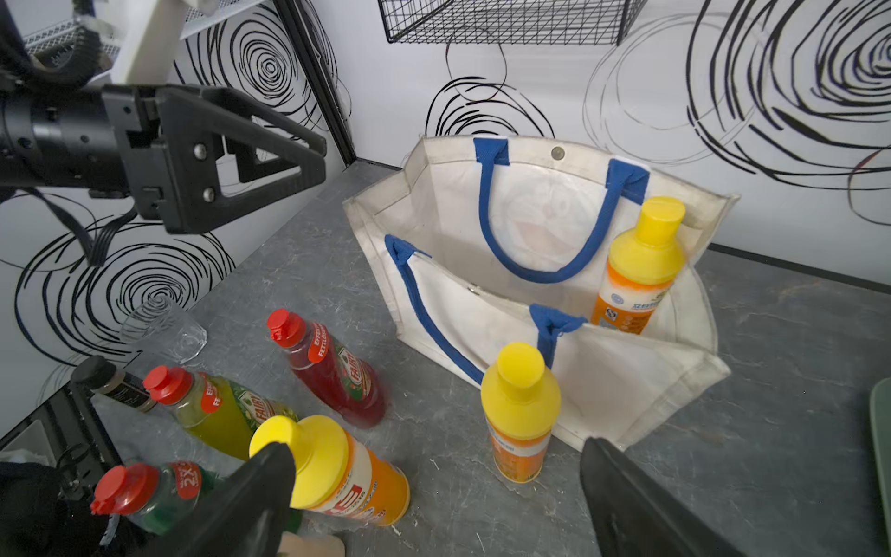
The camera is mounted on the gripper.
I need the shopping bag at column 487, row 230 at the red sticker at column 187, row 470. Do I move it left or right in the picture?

left

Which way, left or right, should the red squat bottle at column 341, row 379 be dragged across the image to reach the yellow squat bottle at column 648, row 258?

right

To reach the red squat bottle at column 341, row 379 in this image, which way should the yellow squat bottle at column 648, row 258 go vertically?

down

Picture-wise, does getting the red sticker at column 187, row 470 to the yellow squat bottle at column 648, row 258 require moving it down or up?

up

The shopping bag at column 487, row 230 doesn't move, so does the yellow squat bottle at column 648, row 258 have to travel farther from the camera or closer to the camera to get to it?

farther

